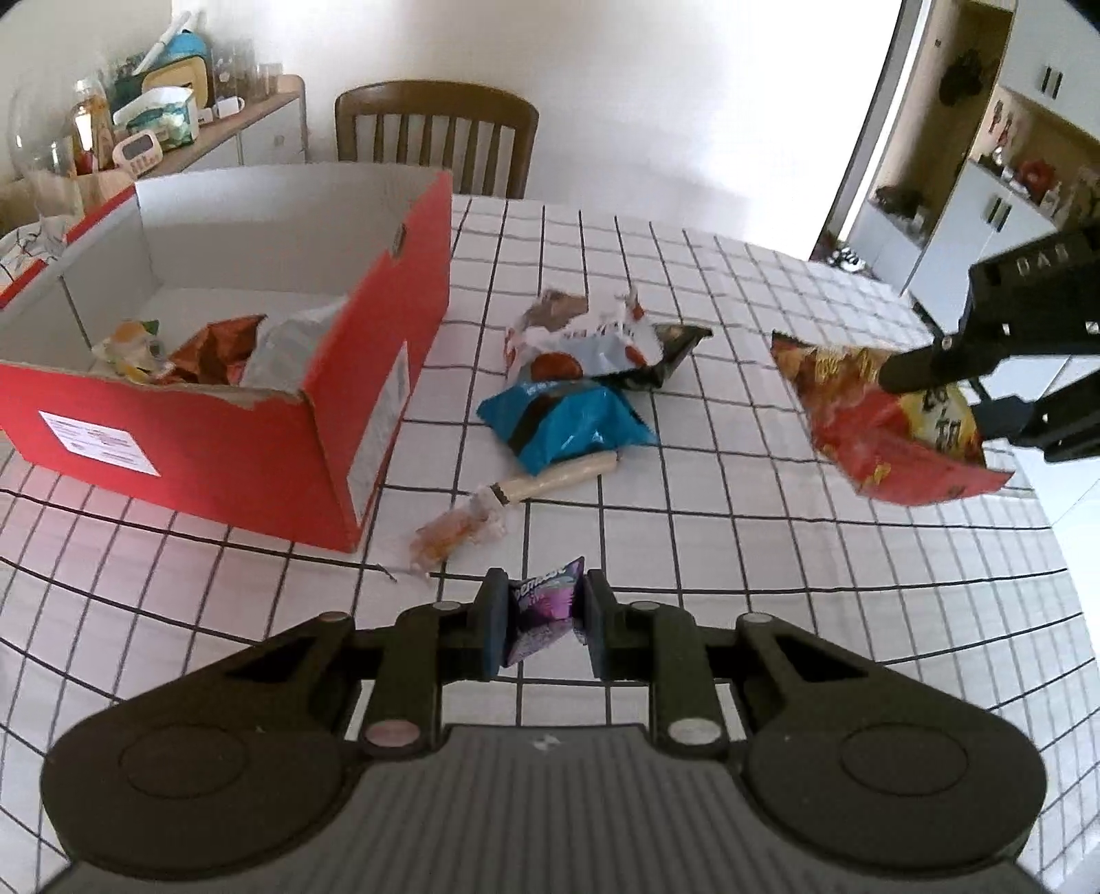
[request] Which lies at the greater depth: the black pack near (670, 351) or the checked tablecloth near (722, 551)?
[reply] black pack
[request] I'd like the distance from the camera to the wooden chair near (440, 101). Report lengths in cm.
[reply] 83.2
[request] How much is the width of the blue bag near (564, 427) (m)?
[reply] 0.040
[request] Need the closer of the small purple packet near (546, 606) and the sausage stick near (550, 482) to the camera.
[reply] small purple packet
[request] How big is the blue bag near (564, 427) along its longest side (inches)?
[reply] 2.8
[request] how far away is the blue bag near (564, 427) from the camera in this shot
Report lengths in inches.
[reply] 9.9
